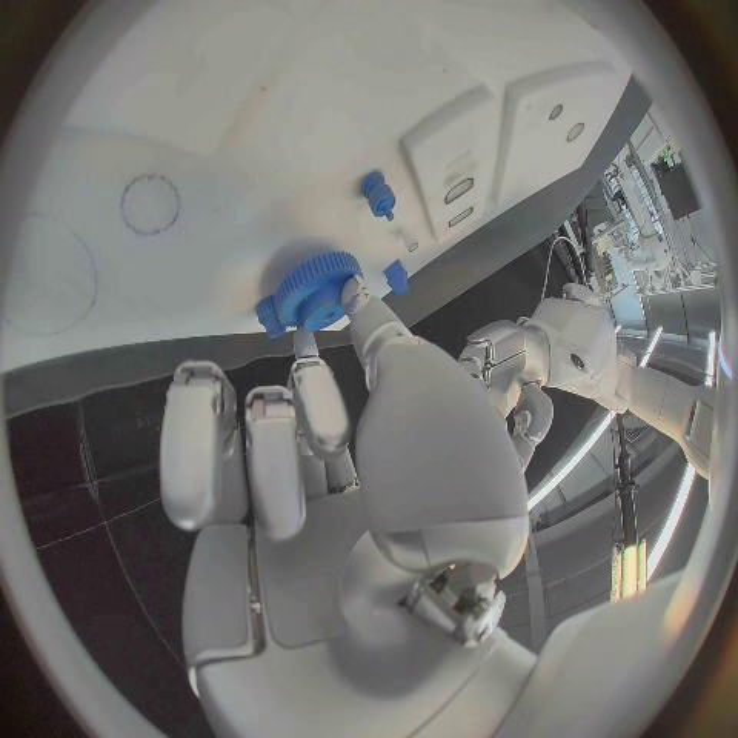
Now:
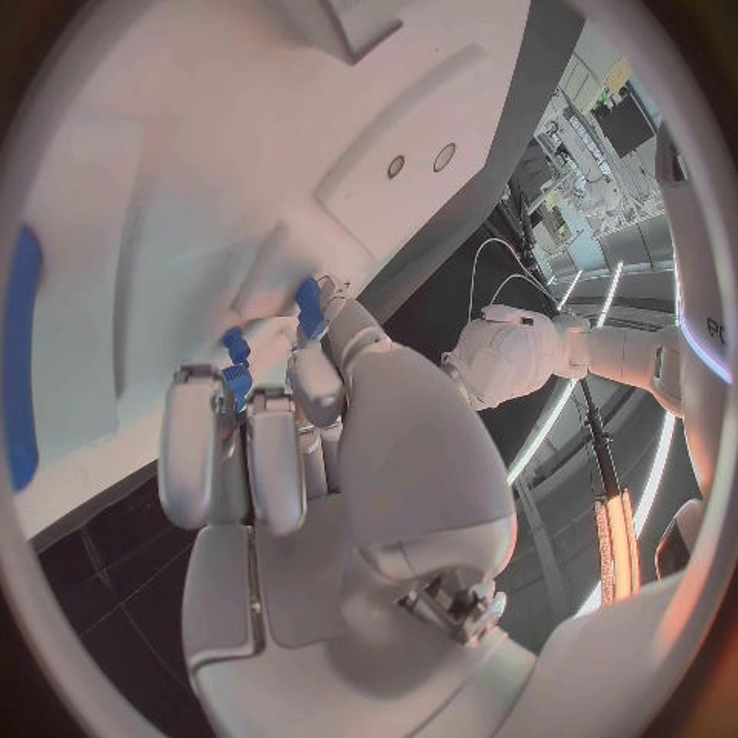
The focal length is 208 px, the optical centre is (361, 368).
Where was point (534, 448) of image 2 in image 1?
[545, 491]
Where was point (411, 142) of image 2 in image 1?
[568, 100]
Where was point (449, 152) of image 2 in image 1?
[577, 130]
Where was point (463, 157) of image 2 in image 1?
[579, 143]
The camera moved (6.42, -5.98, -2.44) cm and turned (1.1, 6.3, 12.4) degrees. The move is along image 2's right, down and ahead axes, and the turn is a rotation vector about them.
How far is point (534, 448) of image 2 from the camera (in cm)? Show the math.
Same point in image 1: (545, 491)
Lens distortion: too large to triangulate
Depth by eye ≈ 185.2 cm
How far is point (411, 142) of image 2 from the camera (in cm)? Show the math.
Same point in image 1: (568, 100)
Lens distortion: too large to triangulate
Depth by eye ≈ 8.2 cm
